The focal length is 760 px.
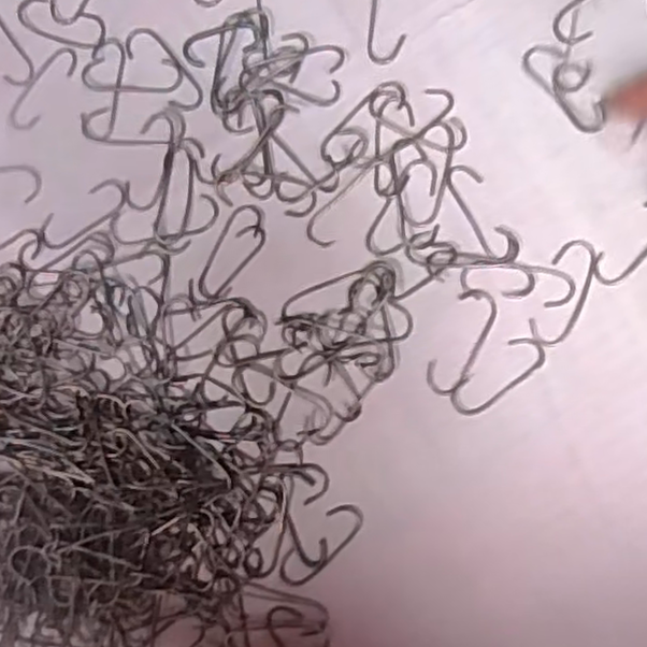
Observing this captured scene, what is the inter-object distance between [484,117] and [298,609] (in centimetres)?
21.3

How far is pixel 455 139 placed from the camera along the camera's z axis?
1.024 ft

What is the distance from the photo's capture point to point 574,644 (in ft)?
0.993

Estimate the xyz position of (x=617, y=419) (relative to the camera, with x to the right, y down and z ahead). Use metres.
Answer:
(0.114, 0.038, 0.305)

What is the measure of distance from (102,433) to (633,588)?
219 millimetres

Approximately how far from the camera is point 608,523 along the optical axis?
30.4 centimetres

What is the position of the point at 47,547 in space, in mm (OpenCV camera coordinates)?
(-111, 90, 298)

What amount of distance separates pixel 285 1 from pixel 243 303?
12.5 cm

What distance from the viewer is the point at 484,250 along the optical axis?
31.1 cm

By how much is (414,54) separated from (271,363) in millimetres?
138

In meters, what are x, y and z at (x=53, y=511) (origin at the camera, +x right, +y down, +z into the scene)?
(-0.110, 0.076, 0.302)

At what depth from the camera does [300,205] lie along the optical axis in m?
0.316

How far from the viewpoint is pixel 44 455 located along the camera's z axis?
307 mm

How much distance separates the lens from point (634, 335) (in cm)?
30.5

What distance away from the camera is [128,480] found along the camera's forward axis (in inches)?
12.04

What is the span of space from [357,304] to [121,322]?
98mm

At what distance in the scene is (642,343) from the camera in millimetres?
305

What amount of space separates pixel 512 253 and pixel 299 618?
0.171 meters
